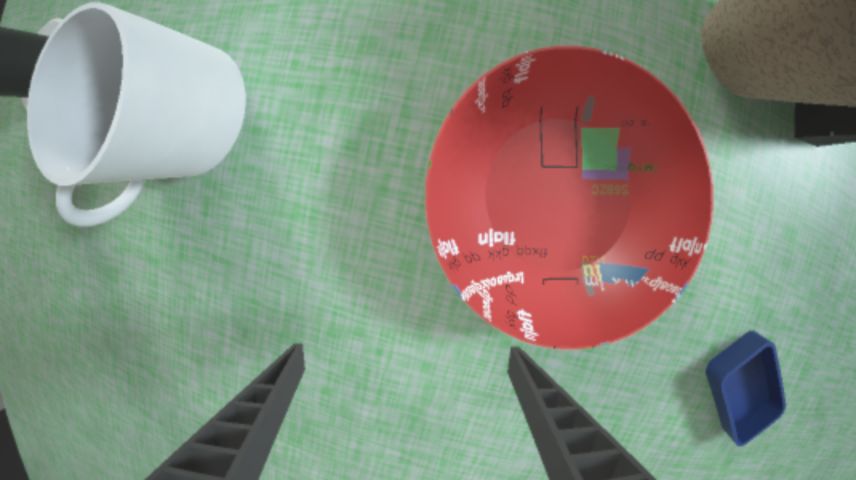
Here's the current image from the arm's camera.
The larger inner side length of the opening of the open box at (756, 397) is 6.8 centimetres.
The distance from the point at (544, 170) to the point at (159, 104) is 19.5 centimetres.
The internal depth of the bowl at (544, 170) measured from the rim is 4.4 centimetres.
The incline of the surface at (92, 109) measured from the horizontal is 90 degrees.
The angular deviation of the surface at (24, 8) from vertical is 90 degrees.
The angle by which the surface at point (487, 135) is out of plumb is 44 degrees.
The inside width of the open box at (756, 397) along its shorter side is 4.3 centimetres.
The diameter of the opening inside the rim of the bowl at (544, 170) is 13.6 centimetres.
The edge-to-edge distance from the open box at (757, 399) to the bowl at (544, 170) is 8.9 centimetres.
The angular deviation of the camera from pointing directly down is 11 degrees.
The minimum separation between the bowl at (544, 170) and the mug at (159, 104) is 12.3 centimetres.
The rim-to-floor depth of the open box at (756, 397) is 1.9 centimetres.
